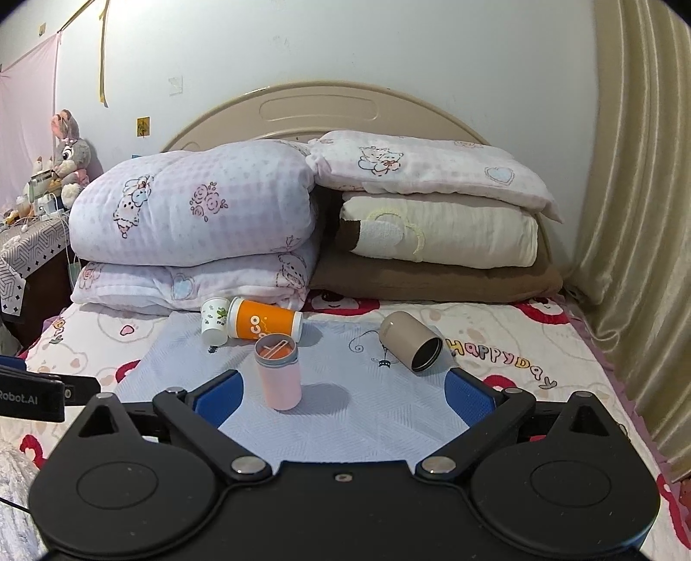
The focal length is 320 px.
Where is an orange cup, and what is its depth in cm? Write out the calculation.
Pixel: (264, 324)
Endpoints: (228, 316), (302, 325)
Size in pixels = sqrt((302 - 228)^2 + (325 - 316)^2) = 75 px
Actual size ≈ 14.0 cm
Depth = focal length * actual size / size in pixels = 320 * 14.0 / 75 = 59.7 cm
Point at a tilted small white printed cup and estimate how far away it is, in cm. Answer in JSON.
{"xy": [215, 319], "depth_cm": 58.6}
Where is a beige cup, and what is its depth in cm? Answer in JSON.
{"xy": [411, 341], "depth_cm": 52.7}
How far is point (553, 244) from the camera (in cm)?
115.1
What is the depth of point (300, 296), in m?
0.68
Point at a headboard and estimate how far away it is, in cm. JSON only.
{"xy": [320, 104], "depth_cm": 91.6}
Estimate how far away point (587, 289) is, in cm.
101.5
